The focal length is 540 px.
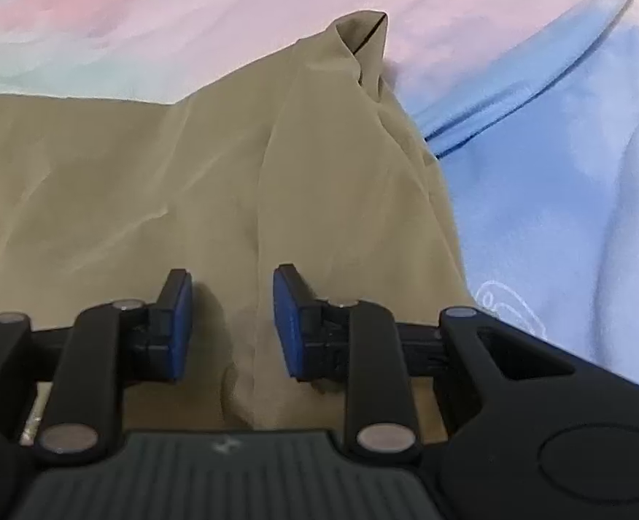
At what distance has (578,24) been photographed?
0.27 metres

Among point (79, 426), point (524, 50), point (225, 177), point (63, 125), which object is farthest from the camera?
point (524, 50)

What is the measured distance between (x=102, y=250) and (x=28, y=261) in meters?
0.03

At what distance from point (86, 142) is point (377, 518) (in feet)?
0.67

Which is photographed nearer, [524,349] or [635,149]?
[524,349]

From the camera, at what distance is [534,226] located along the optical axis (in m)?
0.22

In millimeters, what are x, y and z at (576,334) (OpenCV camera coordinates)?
(100, 32, 194)

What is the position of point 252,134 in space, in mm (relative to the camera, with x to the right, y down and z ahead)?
(-25, -47, 197)

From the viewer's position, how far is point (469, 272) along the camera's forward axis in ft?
0.71

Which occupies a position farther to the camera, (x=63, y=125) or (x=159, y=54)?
(x=159, y=54)

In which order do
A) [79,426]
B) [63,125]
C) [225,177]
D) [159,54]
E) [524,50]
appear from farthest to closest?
[159,54] → [524,50] → [63,125] → [225,177] → [79,426]

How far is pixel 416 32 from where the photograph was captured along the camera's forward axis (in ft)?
0.97

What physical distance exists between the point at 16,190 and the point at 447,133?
0.20 metres

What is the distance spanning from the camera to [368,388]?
3.01 inches

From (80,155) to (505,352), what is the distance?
187 mm

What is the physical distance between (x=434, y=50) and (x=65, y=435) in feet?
0.93

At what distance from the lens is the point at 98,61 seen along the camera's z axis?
34.1 centimetres

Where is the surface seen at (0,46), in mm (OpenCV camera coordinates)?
(-271, -176, 379)

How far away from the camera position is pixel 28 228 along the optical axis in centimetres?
18.4

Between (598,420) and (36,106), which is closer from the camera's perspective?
(598,420)

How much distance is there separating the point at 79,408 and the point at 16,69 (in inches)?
15.41

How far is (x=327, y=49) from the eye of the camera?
0.20 m

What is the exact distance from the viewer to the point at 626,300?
194 millimetres
